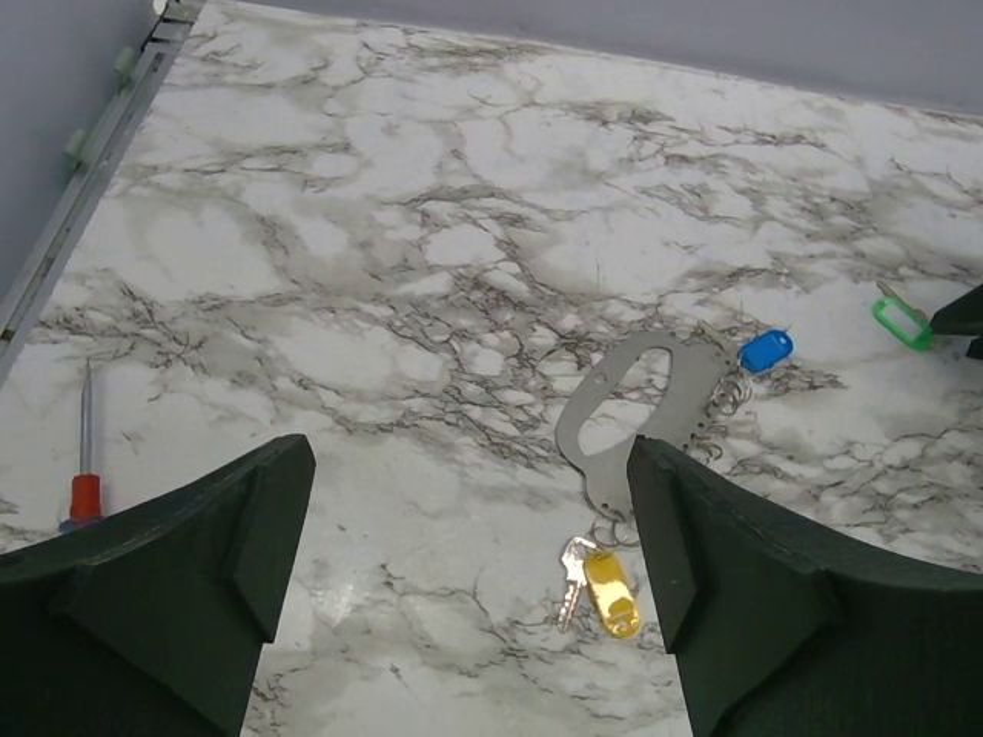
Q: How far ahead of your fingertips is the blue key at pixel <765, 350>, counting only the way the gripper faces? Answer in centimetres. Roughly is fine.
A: 21 centimetres
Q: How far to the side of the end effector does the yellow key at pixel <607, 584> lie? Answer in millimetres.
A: 70 millimetres right
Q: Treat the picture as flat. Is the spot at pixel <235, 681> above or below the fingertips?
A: below
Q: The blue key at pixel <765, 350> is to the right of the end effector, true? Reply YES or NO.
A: YES
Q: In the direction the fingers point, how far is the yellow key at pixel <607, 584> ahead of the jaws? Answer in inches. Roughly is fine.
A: 2 inches
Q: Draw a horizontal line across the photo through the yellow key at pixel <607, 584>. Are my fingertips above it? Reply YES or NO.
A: YES
